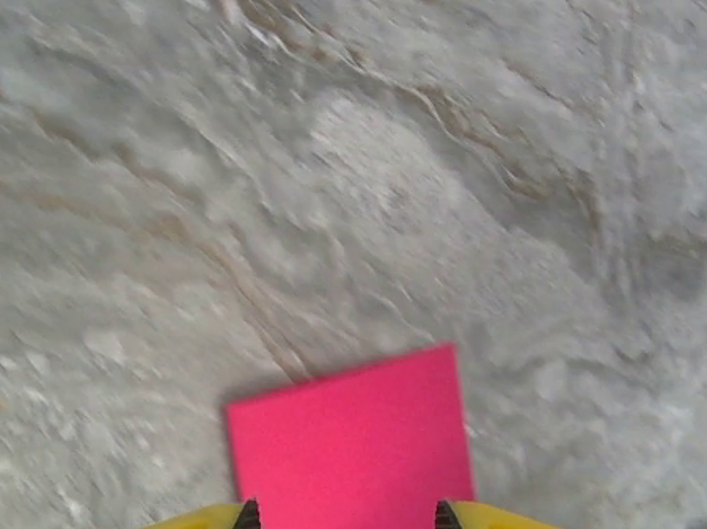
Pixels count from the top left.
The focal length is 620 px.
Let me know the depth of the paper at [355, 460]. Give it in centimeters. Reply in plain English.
Along the camera's viewing axis, the paper at [355, 460] is 19.1 cm out.

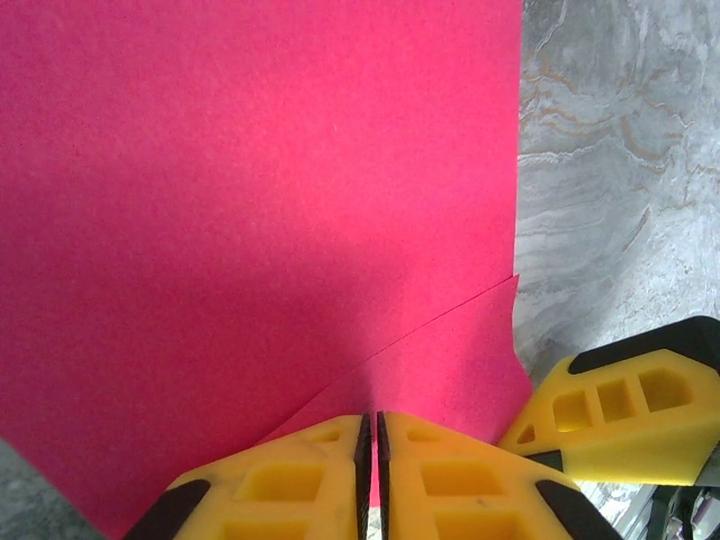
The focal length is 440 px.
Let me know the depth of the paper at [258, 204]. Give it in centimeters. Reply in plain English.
Along the camera's viewing axis, the paper at [258, 204] is 6.6 cm out.

